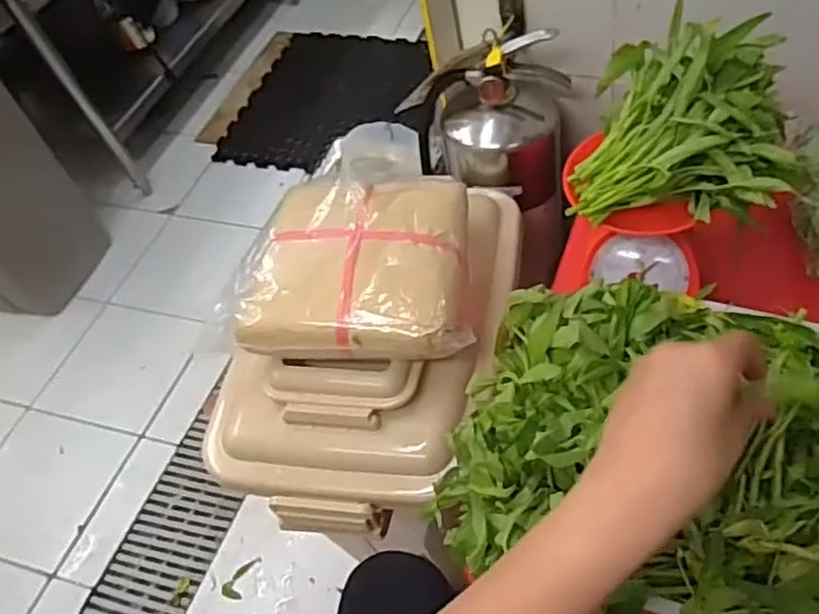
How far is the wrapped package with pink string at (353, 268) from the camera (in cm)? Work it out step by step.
Opposite edges: (242, 281), (469, 281)
Actual size ~ 25.1 cm
Apparent size = 469 - 242 = 227 px
Focal length ~ 690 px
Depth = focal length * actual size / apparent size = 690 * 25.1 / 227 = 76.3 cm
